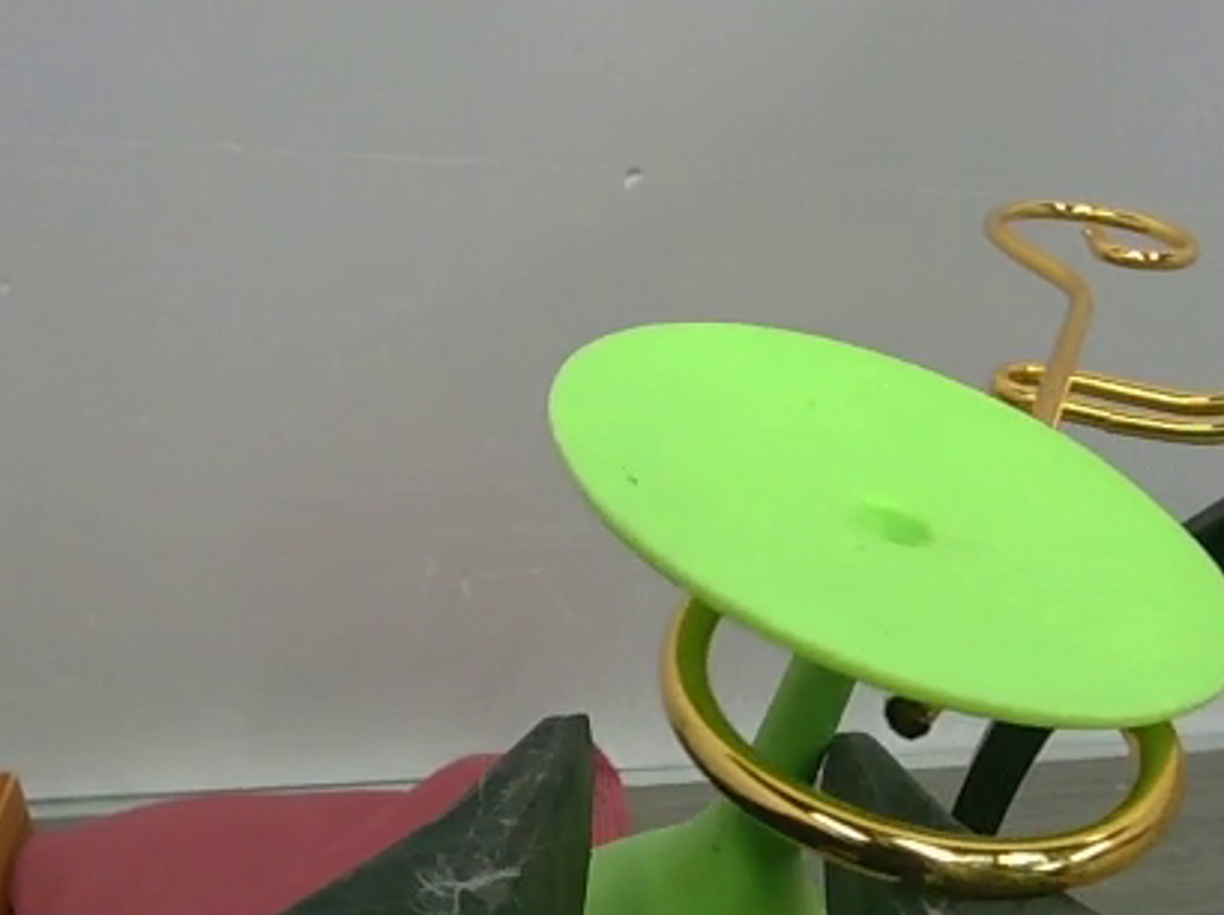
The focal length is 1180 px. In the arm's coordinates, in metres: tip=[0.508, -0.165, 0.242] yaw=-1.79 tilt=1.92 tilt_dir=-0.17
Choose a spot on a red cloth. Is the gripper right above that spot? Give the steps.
Red cloth: at (154, 880)
Going straight down, the gripper lands at: (704, 747)
Error right in the picture ≈ -0.155 m
Error up in the picture ≈ 0.155 m, ignoring height (the point only appears below the landing spot because of the viewpoint)
Picture right, in the arm's axes = (cos(yaw), sin(yaw)) = (cos(-1.79), sin(-1.79)) = (-0.217, -0.976)
Picture up, in the arm's axes = (-sin(yaw), cos(yaw)) = (0.976, -0.217)
Move = error right × picture right + error up × picture up = -0.155 × (-0.217, -0.976) + 0.155 × (0.976, -0.217) = (0.185, 0.118) m
Goal = tip + move = (0.508, -0.165) + (0.185, 0.118) = (0.693, -0.047) m
Distance to move = √(0.185² + 0.118²) = 0.219 m
Lined up (within 0.02 m)? 0.219 ≥ 0.02, so no
